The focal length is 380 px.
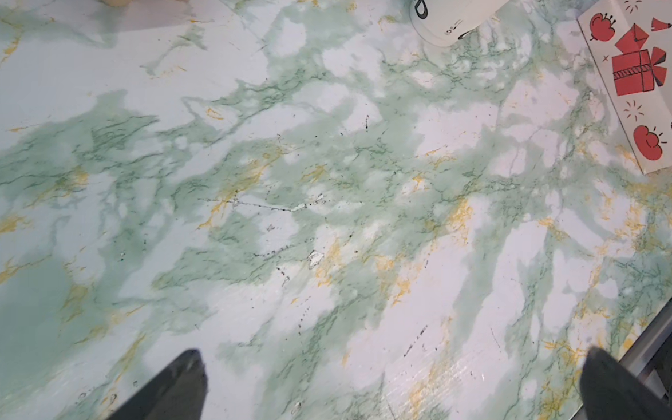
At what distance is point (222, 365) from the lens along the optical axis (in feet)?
0.849

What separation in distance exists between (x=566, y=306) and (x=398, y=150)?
20.6 cm

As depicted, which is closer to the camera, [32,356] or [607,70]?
[32,356]

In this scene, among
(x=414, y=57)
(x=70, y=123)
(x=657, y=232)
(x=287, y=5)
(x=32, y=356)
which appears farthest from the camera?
(x=657, y=232)

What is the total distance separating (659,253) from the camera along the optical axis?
1.297ft

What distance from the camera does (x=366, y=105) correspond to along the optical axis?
322mm

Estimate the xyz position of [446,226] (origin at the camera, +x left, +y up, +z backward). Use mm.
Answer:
(-96, -12, -323)

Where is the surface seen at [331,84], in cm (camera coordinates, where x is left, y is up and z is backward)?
(0.2, 10.0, -31.6)

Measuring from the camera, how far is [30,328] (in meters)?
0.237

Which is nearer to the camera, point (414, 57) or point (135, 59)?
point (135, 59)

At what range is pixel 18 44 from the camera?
25.7 cm

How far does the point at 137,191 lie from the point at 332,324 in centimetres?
15.0

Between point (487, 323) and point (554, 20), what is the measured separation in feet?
1.184

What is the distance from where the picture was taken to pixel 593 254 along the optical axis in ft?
1.202

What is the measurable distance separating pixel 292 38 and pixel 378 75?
0.263 feet

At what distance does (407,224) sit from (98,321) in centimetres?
20.5

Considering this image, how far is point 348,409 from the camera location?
27.5 centimetres

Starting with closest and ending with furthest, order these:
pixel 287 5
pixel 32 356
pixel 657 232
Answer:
pixel 32 356 < pixel 287 5 < pixel 657 232

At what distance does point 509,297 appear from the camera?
328 millimetres

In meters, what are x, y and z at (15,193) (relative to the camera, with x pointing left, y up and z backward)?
(0.176, 0.012, -0.245)

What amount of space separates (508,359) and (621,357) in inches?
5.25

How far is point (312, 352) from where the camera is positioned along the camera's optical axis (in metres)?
0.274

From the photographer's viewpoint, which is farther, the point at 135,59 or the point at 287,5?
the point at 287,5
